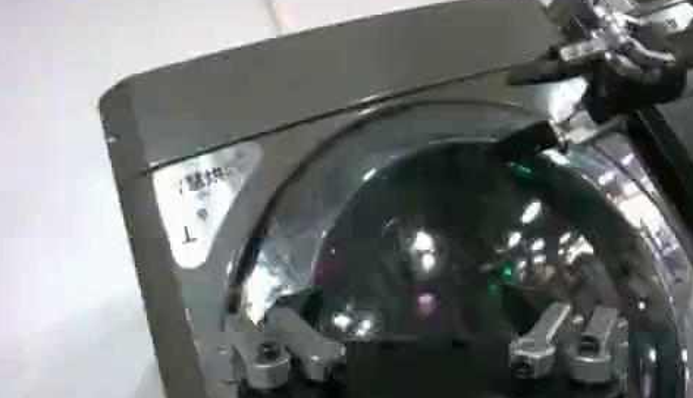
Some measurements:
Point (149,273): less than 0.2 meters from camera?
=> No
Point (185,229): less than 0.7 meters from camera?
=> Yes
Point (244,178): less than 1 meter from camera?
=> Yes
Point (212,162): less than 1 meter from camera?
=> Yes
Point (176,199): less than 0.4 meters from camera?
=> No
